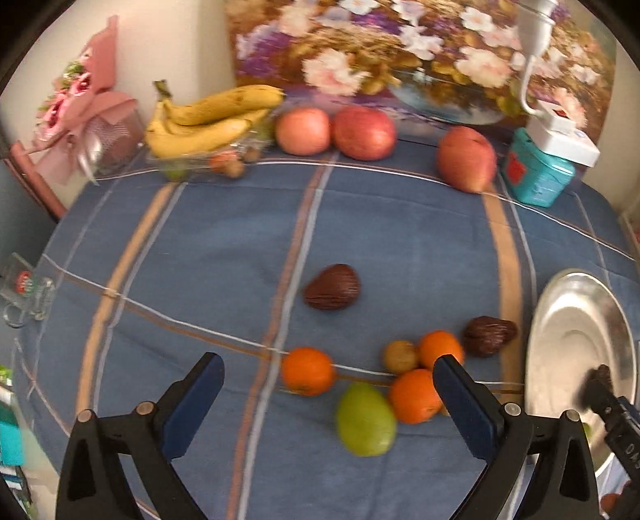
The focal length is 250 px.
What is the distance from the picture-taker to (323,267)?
0.725 ft

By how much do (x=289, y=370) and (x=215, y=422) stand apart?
85mm

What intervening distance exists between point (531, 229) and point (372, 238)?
0.207 meters

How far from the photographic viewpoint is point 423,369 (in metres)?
0.148

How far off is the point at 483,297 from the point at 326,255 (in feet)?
0.494

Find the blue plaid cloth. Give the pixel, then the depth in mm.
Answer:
(199, 246), 247 mm

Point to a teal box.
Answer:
[535,173]

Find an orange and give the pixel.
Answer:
(308, 371)

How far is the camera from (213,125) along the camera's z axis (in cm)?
26.2

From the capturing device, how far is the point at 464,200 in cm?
24.9

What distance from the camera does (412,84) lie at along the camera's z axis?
25.5cm

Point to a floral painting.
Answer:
(404,46)

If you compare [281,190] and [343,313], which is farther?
[281,190]

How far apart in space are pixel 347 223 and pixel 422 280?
0.090 metres

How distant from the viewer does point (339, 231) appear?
0.781ft

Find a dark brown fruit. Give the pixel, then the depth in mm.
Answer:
[490, 335], 151 mm

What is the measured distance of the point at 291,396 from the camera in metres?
0.167

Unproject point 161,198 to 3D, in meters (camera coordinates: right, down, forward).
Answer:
(-0.227, -0.092, 0.302)

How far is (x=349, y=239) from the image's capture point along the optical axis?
232mm

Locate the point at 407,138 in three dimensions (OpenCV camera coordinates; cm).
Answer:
(12.4, -17.8, 31.7)

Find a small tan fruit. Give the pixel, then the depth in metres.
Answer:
[400, 356], 0.159 metres

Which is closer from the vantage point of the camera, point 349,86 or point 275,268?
point 275,268

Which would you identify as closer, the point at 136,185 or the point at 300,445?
the point at 300,445
